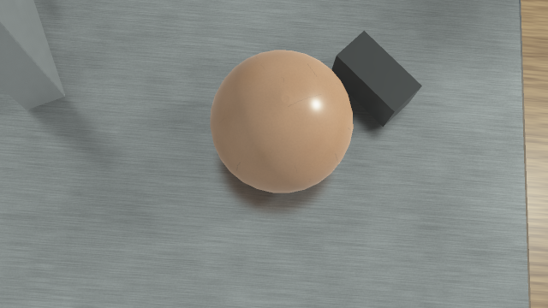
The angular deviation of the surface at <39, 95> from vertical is 0°.
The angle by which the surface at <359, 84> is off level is 89°.
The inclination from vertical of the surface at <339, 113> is 42°.
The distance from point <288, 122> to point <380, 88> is 7 cm.
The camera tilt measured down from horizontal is 76°.
